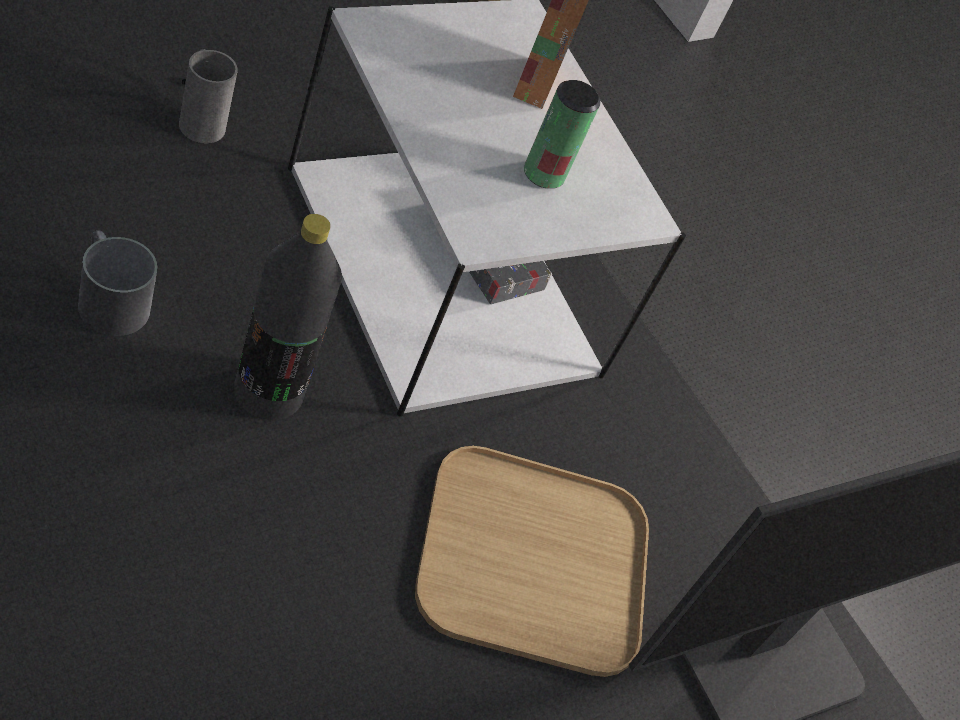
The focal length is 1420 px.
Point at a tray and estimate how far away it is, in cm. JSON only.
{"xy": [534, 562], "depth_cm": 173.1}
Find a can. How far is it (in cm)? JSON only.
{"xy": [561, 133], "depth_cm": 164.2}
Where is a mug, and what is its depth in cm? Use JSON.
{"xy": [116, 273], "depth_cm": 179.8}
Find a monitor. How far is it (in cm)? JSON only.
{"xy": [801, 579], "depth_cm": 150.5}
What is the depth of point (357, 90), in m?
2.167
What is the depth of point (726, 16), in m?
3.976
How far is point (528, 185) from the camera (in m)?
1.709
